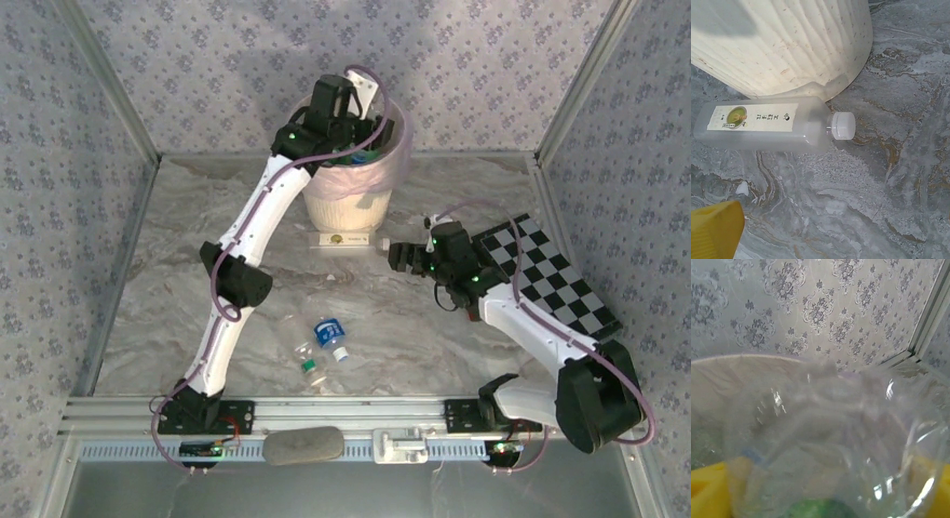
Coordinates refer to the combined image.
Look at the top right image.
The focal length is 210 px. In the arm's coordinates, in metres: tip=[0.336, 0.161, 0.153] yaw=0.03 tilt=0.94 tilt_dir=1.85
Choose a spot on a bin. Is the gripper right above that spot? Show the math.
Bin: pixel (779, 43)
Spot straight below the gripper: (891, 222)
Offset right in the picture ≈ -0.063 m
Offset up in the picture ≈ 0.139 m
Picture right, in the arm's axes = (cos(yaw), sin(yaw)) = (cos(0.03), sin(0.03)) = (1.000, 0.030)
Picture up, in the arm's axes = (-sin(yaw), cos(yaw)) = (-0.030, 1.000)
Move = offset right × picture right + offset up × picture up = -0.063 × (1.000, 0.030) + 0.139 × (-0.030, 1.000) = (-0.067, 0.137) m
Goal = tip + move = (0.336, 0.161) + (-0.067, 0.137) = (0.269, 0.298) m
Distance to move = √((-0.067)² + 0.137²) = 0.153 m
Lined up (within 0.02 m)? 0.153 ≥ 0.02, so no
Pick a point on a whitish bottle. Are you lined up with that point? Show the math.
Whitish bottle: pixel (768, 125)
Spot straight below the gripper: (891, 222)
Offset right in the picture ≈ -0.112 m
Offset up in the picture ≈ 0.096 m
Picture right, in the arm's axes = (cos(yaw), sin(yaw)) = (cos(0.03), sin(0.03)) = (1.000, 0.030)
Picture up, in the arm's axes = (-sin(yaw), cos(yaw)) = (-0.030, 1.000)
Move = offset right × picture right + offset up × picture up = -0.112 × (1.000, 0.030) + 0.096 × (-0.030, 1.000) = (-0.115, 0.093) m
Goal = tip + move = (0.336, 0.161) + (-0.115, 0.093) = (0.221, 0.254) m
Distance to move = √((-0.115)² + 0.093²) = 0.148 m
Lined up (within 0.02 m)? 0.148 ≥ 0.02, so no
